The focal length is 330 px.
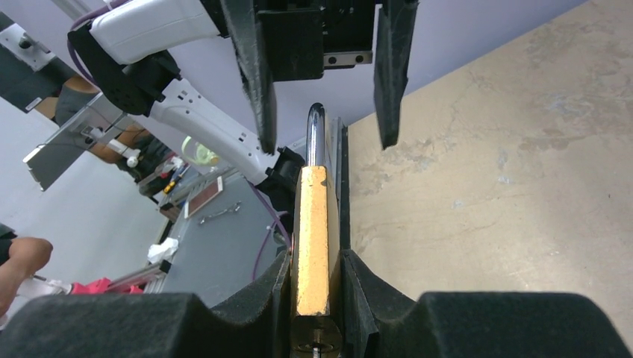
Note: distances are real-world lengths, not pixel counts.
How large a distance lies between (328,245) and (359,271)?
0.75 inches

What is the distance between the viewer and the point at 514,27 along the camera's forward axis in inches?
24.98

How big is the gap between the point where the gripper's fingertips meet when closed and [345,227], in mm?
432

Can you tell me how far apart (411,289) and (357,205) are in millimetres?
200

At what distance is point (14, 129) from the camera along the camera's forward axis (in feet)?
7.29

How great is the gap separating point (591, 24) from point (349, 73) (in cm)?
43.8

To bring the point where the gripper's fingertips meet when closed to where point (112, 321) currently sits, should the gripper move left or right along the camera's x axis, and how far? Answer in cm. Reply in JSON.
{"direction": "left", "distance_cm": 1.9}

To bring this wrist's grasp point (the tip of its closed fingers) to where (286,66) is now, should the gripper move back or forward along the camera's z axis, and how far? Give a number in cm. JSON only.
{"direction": "forward", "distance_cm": 8.6}

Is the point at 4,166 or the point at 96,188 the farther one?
the point at 96,188

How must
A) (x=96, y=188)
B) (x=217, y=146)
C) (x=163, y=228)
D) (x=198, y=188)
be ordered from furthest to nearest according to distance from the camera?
(x=163, y=228)
(x=96, y=188)
(x=198, y=188)
(x=217, y=146)

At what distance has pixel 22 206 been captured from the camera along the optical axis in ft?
6.92

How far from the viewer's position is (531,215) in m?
0.40

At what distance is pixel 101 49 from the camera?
392 millimetres

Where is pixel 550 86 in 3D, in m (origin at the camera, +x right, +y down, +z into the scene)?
(0.360, -0.152, 0.504)

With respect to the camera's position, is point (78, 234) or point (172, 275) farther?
point (78, 234)

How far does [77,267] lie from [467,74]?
2670 millimetres

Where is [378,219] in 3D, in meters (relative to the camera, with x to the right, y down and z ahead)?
(0.095, 0.062, 0.541)

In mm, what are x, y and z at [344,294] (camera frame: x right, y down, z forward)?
(8, 39, 111)

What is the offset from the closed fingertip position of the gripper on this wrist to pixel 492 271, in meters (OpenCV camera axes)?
(0.205, 0.069, 0.236)

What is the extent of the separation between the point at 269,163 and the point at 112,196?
260.5cm

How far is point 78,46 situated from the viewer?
391mm

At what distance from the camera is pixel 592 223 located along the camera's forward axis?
35.1cm

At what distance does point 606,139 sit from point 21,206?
2.90 meters

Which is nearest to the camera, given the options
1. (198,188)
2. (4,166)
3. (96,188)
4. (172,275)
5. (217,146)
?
(217,146)

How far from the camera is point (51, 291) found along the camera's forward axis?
878 millimetres

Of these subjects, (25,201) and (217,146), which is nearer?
(217,146)

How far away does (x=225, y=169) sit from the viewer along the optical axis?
3.397 ft
